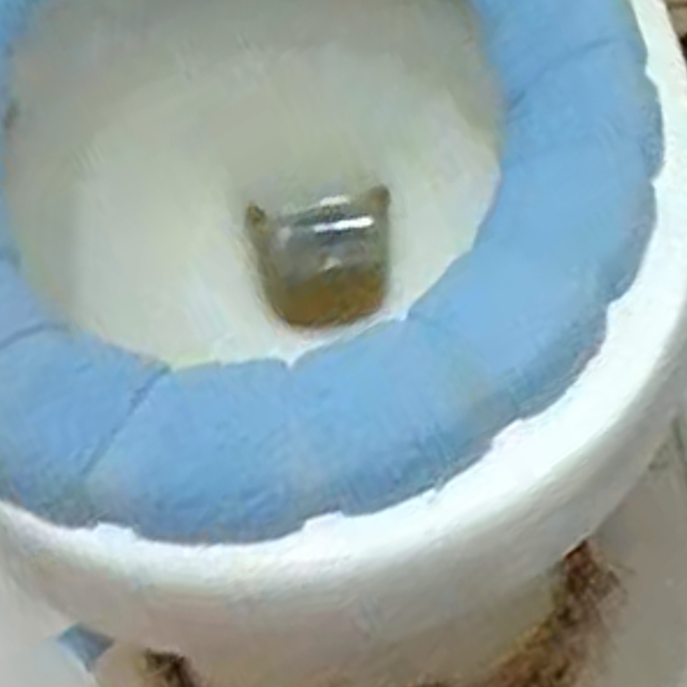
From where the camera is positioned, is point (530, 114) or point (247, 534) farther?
point (530, 114)

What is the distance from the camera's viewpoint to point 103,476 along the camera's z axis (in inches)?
18.20

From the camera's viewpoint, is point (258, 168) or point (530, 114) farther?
point (258, 168)

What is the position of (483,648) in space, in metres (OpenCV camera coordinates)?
(0.080, 0.170, 0.793)

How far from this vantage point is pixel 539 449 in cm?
46.8

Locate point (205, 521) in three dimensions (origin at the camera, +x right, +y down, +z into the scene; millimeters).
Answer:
(-44, 56, 457)

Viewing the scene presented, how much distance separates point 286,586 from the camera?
476 mm

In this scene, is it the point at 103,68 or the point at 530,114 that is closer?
the point at 530,114

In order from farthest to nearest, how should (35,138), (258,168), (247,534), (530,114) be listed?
1. (258,168)
2. (35,138)
3. (530,114)
4. (247,534)

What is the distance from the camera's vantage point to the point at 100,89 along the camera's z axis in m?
0.68

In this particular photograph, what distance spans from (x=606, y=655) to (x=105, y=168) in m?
0.40

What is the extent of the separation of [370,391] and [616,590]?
0.42 metres

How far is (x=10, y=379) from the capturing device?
0.48m

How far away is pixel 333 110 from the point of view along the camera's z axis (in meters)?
0.77

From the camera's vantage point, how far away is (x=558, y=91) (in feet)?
1.79

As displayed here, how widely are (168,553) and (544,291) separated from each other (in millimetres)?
156

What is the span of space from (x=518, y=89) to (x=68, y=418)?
0.731 feet

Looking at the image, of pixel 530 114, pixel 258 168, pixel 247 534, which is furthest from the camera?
pixel 258 168

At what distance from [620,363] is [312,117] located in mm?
335

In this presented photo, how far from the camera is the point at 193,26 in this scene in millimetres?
688

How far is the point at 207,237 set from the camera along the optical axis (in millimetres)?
775

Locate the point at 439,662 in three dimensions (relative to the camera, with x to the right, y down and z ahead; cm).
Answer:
(5.3, 17.3, 77.2)
